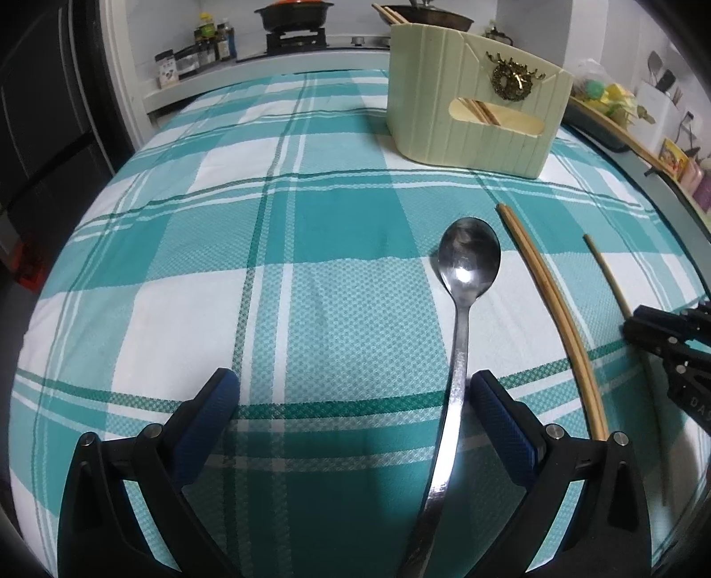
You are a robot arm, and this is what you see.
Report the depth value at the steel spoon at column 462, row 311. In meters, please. Its depth is about 0.127 meters.
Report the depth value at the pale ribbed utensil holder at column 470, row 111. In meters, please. Its depth is about 0.171 meters.
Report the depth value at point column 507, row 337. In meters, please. Its depth is about 0.120 meters.
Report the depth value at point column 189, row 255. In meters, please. Its depth is about 0.152 meters.
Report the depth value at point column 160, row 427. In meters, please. Its depth is about 0.063 meters.
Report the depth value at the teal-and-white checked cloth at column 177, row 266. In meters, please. Its depth is about 0.147 meters.
